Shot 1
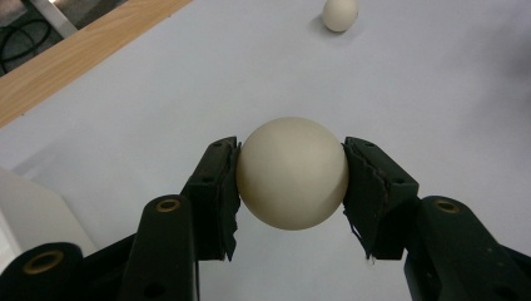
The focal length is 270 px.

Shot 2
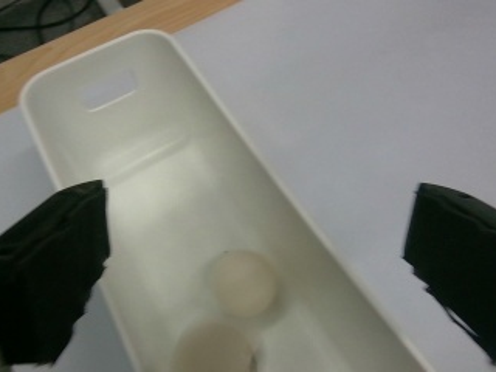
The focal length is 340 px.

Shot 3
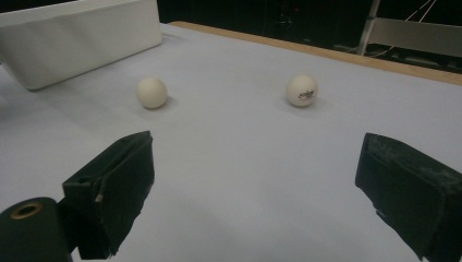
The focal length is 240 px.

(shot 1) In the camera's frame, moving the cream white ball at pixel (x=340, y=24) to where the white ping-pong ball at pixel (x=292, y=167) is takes 0.08 m left, 0.15 m down and 0.23 m back.
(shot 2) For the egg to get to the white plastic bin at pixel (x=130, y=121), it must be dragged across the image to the left.
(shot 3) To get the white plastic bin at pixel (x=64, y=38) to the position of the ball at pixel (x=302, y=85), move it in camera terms 0.35 m right, 0.09 m down and 0.07 m back.
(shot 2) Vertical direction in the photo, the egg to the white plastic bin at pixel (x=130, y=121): up.
